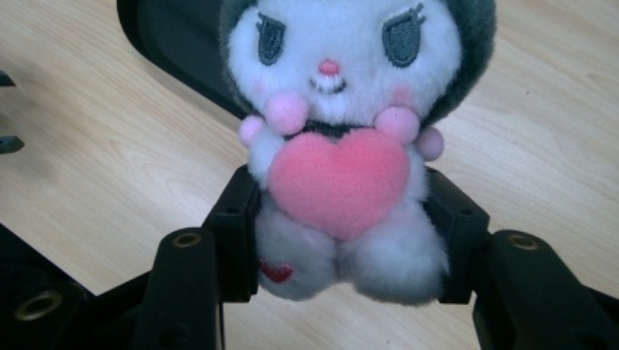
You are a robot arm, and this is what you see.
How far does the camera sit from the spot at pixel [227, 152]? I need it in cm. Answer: 30.9
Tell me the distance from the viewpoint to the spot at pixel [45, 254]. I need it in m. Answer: 0.327
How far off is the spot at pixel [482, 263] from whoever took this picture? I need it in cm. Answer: 6.9
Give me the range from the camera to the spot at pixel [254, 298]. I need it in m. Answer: 0.299
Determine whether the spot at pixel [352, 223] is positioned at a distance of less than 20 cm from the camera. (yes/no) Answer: yes
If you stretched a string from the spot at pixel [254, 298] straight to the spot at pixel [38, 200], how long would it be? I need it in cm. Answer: 25.2
